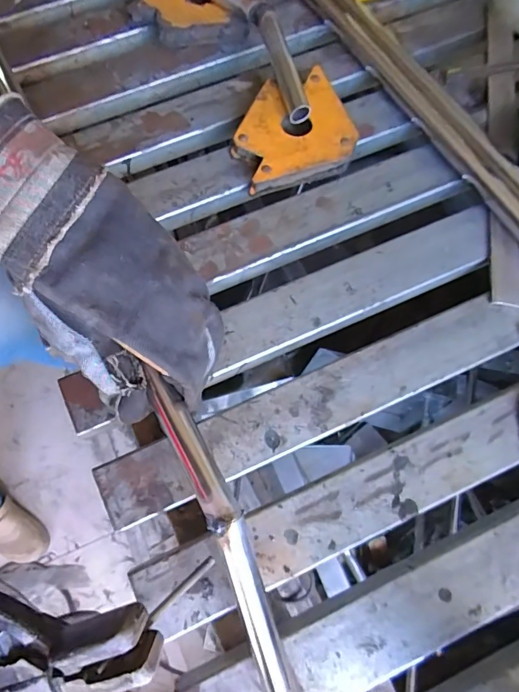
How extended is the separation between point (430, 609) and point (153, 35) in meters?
0.579

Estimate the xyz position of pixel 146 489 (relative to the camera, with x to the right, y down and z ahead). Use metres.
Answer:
(-0.087, 0.107, 0.306)

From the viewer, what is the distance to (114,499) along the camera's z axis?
299 mm

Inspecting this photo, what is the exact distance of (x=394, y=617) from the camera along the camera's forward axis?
307mm

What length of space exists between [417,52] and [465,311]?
0.298m

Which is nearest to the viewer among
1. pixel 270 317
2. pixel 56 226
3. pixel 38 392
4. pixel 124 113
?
pixel 56 226

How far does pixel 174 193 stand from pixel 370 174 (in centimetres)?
18.3

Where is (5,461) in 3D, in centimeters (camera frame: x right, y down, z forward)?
(-67.7, 30.8, 103.0)

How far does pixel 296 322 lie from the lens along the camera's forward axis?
37.5cm

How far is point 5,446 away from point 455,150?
112.4 cm

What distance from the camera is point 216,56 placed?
1.549 feet

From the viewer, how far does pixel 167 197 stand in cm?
39.7

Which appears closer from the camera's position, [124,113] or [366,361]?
[366,361]

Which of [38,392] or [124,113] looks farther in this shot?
[38,392]

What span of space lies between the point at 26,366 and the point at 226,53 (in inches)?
38.20

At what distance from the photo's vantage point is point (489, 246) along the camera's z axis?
1.407ft

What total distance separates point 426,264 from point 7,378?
1.098 meters

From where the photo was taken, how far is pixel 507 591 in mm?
326

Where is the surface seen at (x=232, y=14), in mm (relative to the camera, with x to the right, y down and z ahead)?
(-36, -329, 458)

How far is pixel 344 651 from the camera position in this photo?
29.3 centimetres

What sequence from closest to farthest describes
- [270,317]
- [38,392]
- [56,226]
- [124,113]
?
[56,226] → [270,317] → [124,113] → [38,392]

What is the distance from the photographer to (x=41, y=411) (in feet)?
3.616
